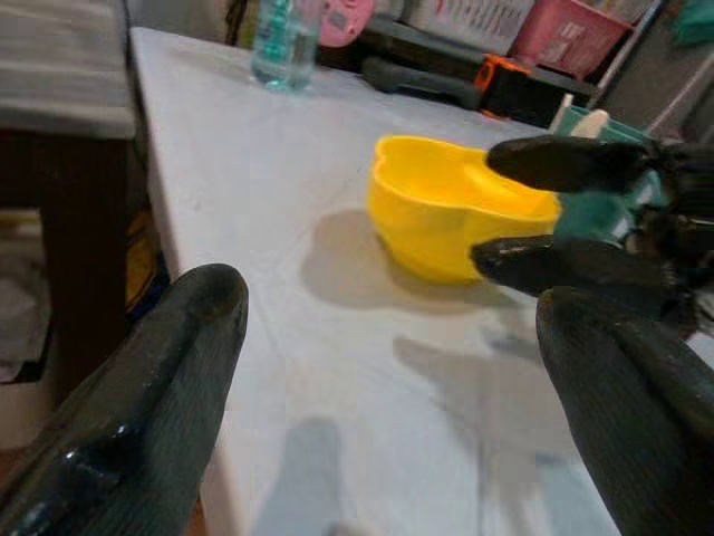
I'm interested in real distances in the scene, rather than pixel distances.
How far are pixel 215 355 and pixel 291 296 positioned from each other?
13.0 cm

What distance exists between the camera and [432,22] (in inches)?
28.84

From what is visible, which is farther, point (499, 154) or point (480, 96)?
point (480, 96)

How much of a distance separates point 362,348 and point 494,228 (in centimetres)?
8.5

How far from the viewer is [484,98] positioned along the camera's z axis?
0.757 meters

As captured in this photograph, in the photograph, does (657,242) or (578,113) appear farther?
(578,113)

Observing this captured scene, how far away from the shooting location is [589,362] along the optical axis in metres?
0.080

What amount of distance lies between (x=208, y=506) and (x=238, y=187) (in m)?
0.190

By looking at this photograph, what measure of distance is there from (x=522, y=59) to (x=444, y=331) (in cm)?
83.6

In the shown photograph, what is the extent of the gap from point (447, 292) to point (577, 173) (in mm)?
88

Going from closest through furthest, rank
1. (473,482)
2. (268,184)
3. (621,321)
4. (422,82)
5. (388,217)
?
(621,321), (473,482), (388,217), (268,184), (422,82)

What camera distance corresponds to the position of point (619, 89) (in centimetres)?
91.1

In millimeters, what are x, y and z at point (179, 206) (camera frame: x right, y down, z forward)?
(-102, -34, 253)

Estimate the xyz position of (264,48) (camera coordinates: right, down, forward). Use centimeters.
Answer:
(-10.4, -23.4, 48.4)

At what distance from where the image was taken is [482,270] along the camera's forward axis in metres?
0.170

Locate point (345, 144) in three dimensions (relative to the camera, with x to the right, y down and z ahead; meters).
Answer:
(-0.015, -0.113, 0.417)

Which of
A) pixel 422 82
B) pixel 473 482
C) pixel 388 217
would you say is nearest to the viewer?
pixel 473 482

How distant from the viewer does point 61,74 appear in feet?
1.187

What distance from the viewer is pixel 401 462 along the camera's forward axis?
153 millimetres

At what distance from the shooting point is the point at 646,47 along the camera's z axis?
0.867m

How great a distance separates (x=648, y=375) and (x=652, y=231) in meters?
0.125

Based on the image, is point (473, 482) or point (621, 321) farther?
point (473, 482)

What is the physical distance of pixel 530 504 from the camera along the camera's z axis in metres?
0.154
